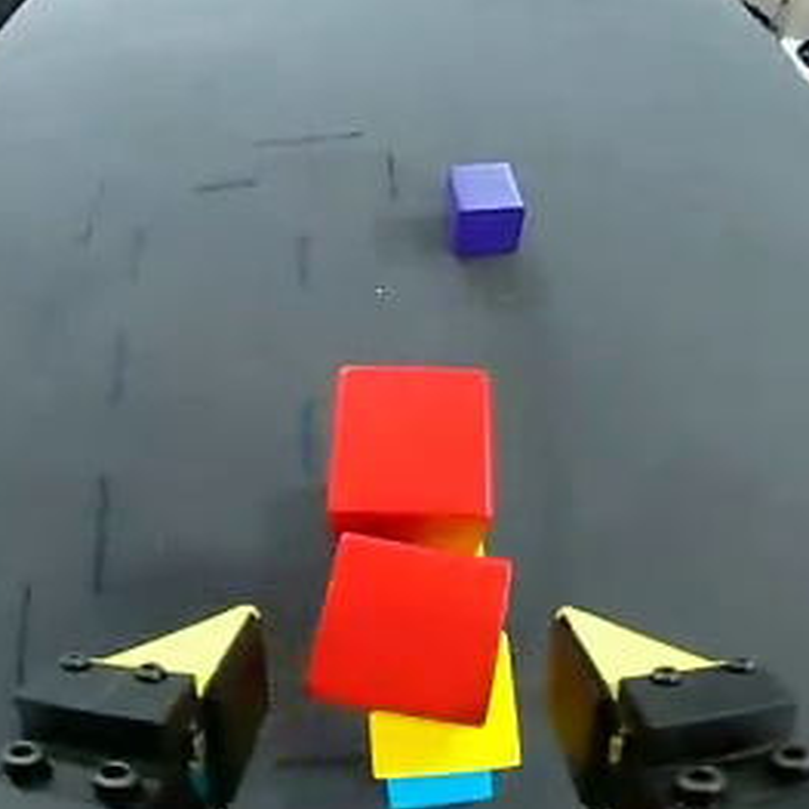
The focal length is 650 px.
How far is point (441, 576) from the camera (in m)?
0.11
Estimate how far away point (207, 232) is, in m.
0.31
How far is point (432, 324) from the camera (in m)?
0.28
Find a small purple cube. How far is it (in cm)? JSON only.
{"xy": [487, 207], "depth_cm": 27.6}
